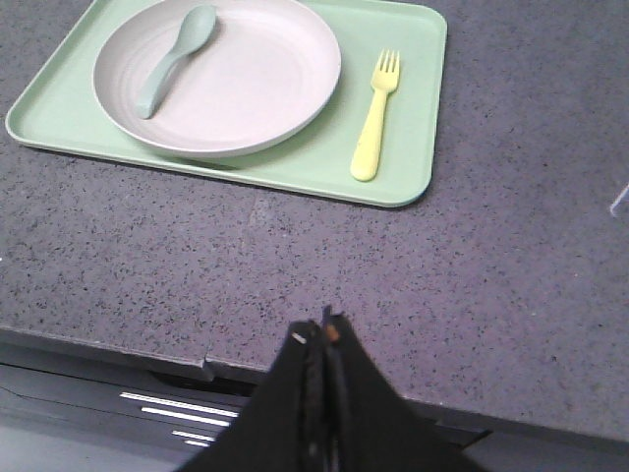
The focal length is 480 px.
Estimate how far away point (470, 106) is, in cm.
45.1
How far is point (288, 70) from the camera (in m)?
0.471
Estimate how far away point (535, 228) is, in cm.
37.9
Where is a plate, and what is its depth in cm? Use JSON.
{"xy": [262, 76], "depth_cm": 46.7}
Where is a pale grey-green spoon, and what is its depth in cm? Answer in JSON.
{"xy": [198, 25], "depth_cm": 48.9}
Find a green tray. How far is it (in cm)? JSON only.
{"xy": [57, 115], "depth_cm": 44.5}
